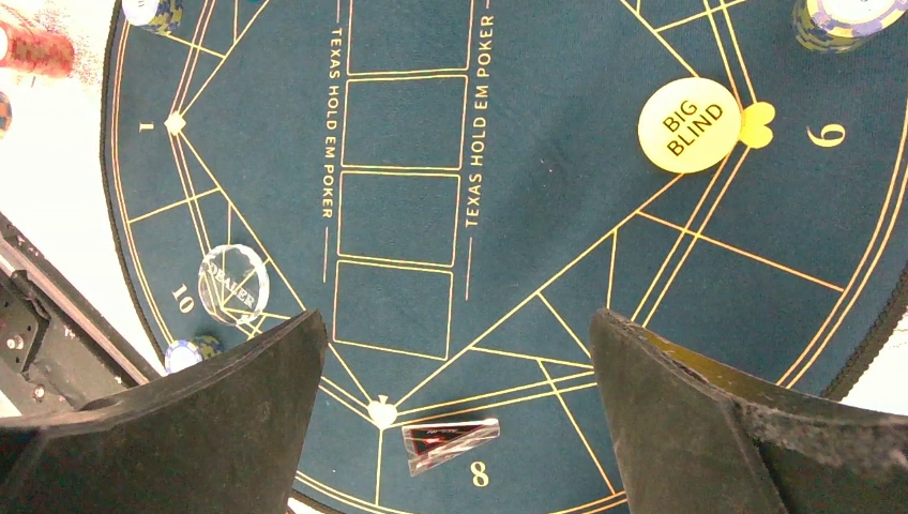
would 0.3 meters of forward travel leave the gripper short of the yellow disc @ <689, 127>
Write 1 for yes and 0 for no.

0

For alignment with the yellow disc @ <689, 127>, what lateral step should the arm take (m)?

right: 0.125 meters

